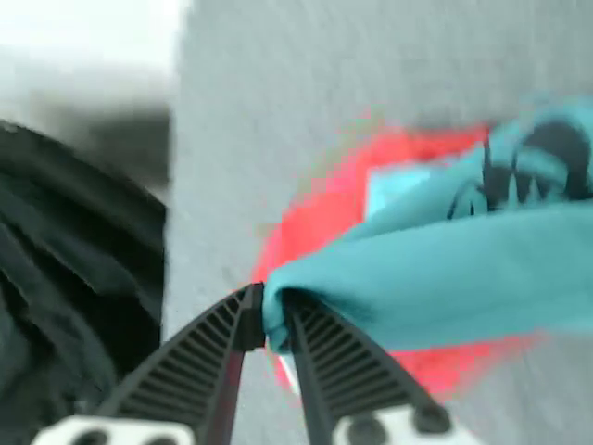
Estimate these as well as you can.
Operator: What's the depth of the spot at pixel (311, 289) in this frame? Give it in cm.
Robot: about 13 cm
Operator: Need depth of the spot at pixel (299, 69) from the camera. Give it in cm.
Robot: about 44 cm
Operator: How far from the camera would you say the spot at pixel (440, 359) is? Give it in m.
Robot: about 0.29 m
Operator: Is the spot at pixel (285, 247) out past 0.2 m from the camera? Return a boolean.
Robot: true
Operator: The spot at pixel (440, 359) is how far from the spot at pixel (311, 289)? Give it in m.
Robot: about 0.21 m
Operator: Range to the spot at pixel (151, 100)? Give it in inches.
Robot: about 33 in
